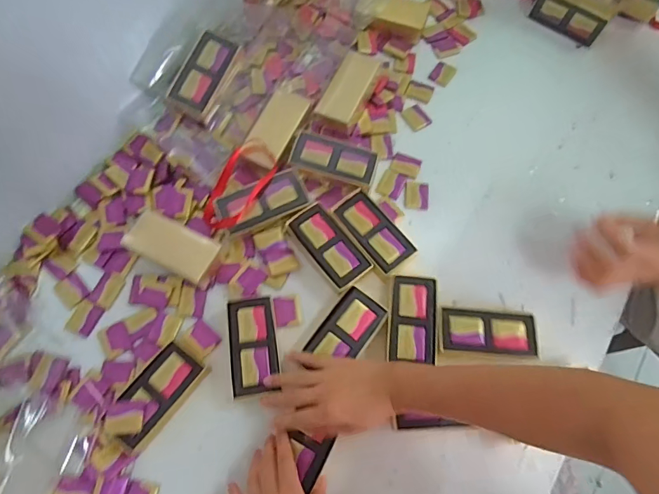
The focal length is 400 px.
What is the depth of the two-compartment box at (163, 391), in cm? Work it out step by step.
Endpoints: (189, 354), (118, 439)
Physical size ~ 12.6 cm
Size in pixels = sqrt((189 - 118)**2 + (439 - 354)**2) = 111 px
Distance = focal length * physical size / size in pixels = 400 * 12.6 / 111 = 45.4 cm
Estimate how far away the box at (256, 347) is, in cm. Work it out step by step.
Endpoints: (248, 298), (257, 394)
Physical size ~ 11.4 cm
Size in pixels = sqrt((257 - 248)**2 + (394 - 298)**2) = 96 px
Distance = focal length * physical size / size in pixels = 400 * 11.4 / 96 = 47.5 cm
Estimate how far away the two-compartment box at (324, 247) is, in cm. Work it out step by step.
Endpoints: (299, 212), (357, 280)
Physical size ~ 11.6 cm
Size in pixels = sqrt((357 - 299)**2 + (280 - 212)**2) = 89 px
Distance = focal length * physical size / size in pixels = 400 * 11.6 / 89 = 52.1 cm
